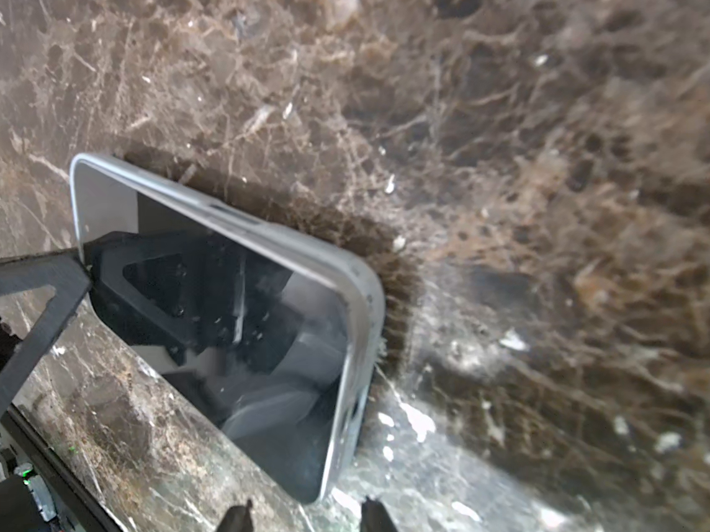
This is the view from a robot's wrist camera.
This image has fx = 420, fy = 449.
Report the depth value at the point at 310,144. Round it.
The photo places the point at 310,144 at a depth of 5 in.
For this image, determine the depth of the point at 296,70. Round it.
Seen from the camera, the point at 296,70 lies at a depth of 4 in.
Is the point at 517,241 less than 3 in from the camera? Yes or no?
No.
